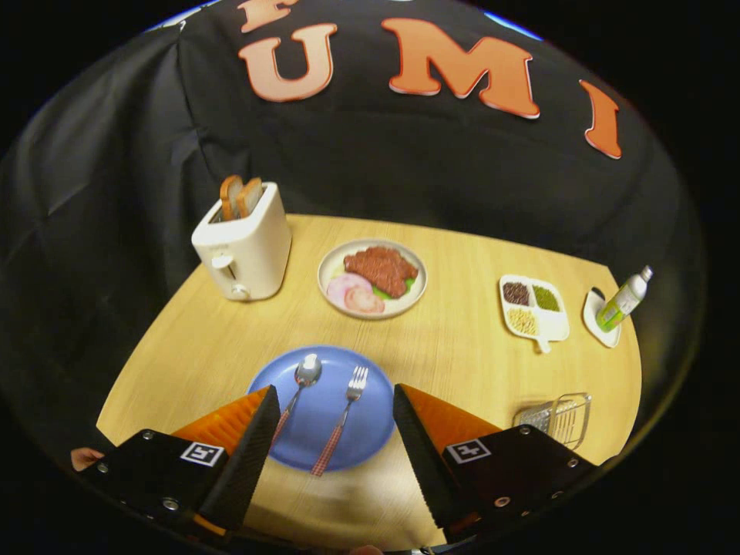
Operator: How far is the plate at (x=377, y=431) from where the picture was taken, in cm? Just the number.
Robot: 26.4
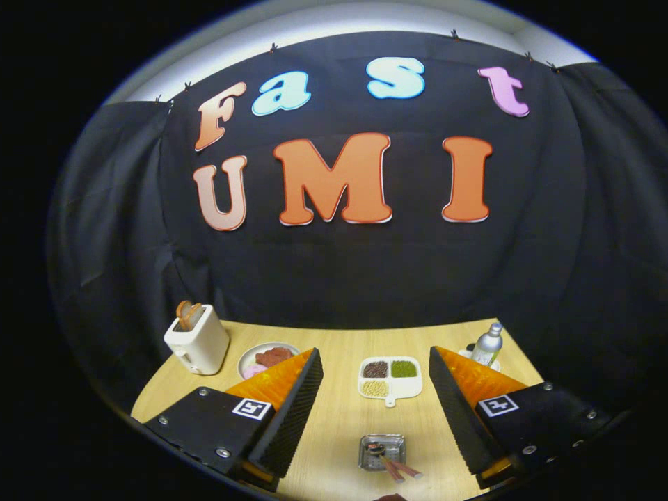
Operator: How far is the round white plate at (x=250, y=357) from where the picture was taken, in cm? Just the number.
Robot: 59.7
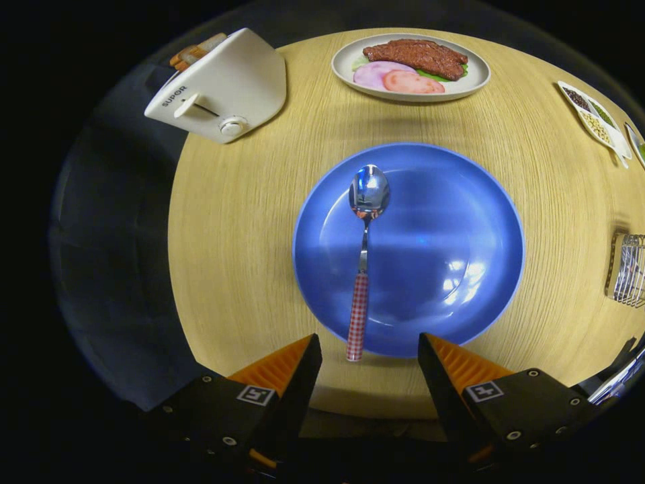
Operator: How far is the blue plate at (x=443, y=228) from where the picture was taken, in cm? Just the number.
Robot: 18.1
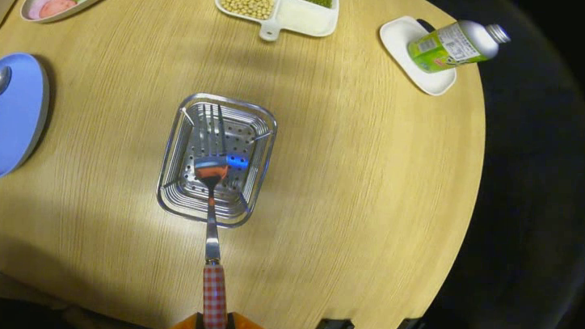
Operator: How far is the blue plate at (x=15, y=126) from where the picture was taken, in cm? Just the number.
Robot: 20.7
